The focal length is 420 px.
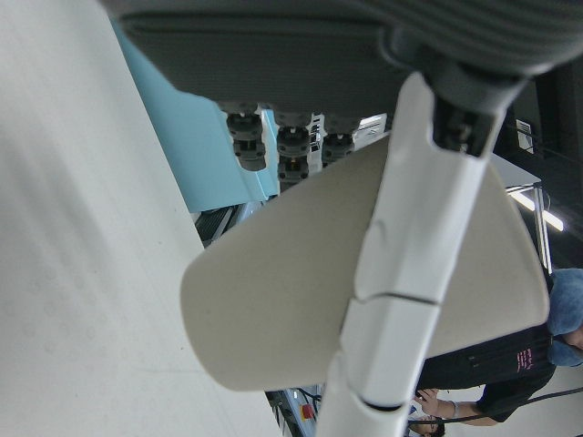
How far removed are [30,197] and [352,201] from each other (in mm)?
231

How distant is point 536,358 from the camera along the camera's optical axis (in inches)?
48.91

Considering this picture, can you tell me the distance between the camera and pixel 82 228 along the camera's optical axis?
0.297 m

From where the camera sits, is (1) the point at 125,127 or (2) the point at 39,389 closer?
(2) the point at 39,389

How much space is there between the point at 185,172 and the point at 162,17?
423 mm

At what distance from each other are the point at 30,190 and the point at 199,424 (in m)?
0.252

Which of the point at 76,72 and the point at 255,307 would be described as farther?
the point at 76,72

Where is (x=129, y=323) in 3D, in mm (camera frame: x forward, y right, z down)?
(322, -125, 82)

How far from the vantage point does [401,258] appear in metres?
0.078

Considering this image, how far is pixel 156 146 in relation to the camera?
44.6 cm

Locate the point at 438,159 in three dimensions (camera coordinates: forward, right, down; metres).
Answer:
(0.073, 0.025, -0.010)

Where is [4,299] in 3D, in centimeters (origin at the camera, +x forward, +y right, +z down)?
(22.3, -15.3, 4.4)

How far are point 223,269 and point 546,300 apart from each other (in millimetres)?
85

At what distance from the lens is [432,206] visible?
0.246 feet

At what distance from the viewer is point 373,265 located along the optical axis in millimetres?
83

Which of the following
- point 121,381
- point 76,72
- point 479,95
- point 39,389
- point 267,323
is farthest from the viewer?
point 76,72

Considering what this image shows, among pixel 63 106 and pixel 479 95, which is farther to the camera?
pixel 63 106

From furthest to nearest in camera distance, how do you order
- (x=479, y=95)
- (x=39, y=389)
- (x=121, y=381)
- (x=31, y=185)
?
(x=121, y=381), (x=31, y=185), (x=39, y=389), (x=479, y=95)

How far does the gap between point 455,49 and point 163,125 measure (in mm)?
439

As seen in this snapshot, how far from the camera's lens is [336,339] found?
0.113 m

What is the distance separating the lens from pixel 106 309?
0.982 feet

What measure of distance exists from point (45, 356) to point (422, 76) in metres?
0.254

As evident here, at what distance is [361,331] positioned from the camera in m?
0.085
